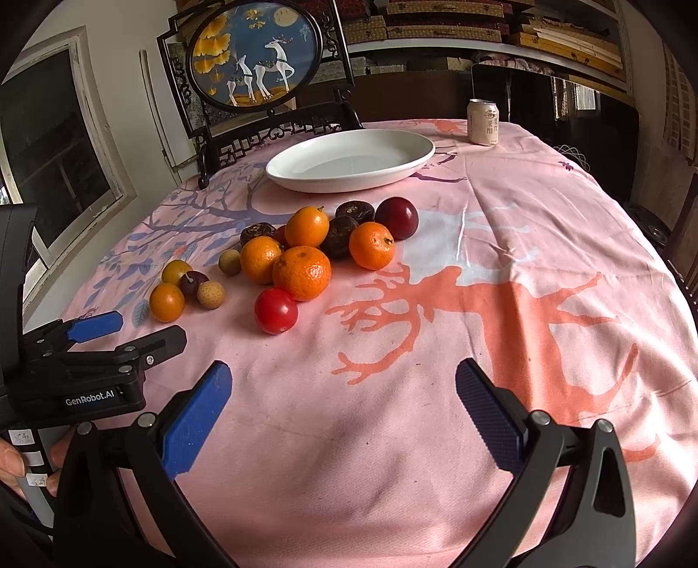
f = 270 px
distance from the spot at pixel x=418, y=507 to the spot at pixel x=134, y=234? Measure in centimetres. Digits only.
58.3

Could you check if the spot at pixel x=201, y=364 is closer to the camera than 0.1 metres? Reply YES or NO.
NO

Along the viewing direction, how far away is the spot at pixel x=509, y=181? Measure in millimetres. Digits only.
293

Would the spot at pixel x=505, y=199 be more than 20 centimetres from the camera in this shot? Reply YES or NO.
YES

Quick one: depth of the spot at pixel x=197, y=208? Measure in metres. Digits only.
0.419

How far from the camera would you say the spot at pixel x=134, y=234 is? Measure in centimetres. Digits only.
40.2

